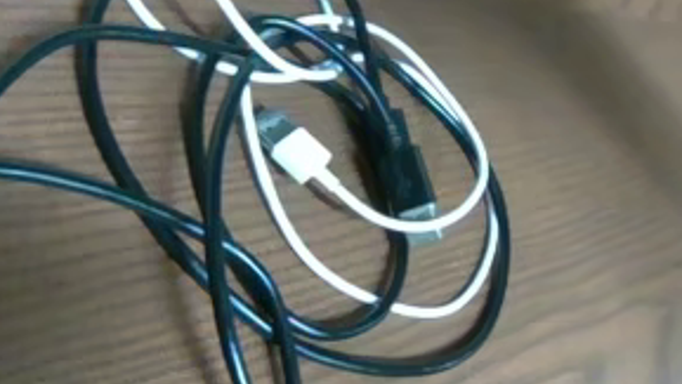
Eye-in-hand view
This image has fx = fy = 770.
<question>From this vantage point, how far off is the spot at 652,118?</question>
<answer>19 inches or so.</answer>
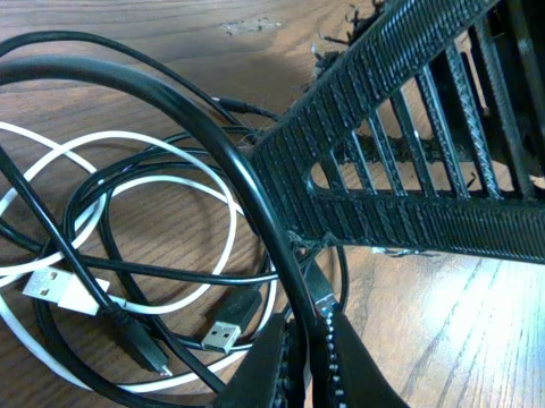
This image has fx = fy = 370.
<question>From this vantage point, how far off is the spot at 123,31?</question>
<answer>11 inches or so.</answer>
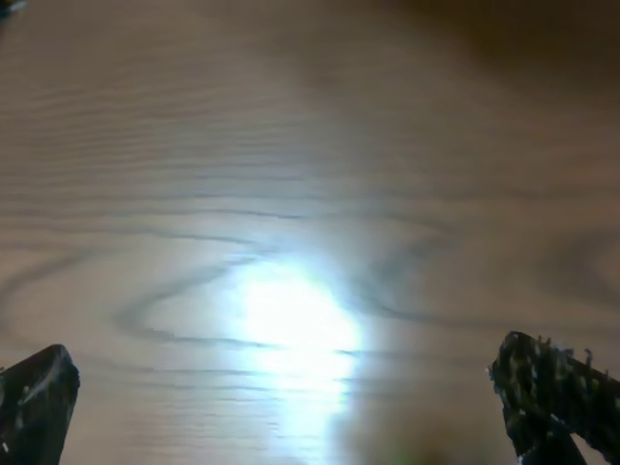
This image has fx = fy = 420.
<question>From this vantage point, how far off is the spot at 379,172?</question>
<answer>8 inches or so.</answer>
